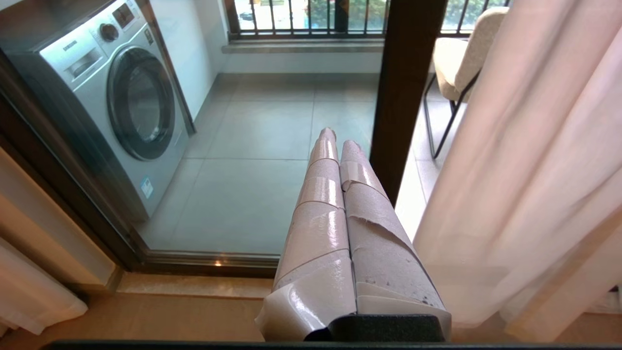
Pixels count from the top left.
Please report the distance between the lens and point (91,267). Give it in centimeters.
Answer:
105.8 centimetres
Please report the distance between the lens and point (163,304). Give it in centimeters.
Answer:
112.8 centimetres
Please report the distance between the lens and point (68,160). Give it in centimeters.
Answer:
76.4 centimetres
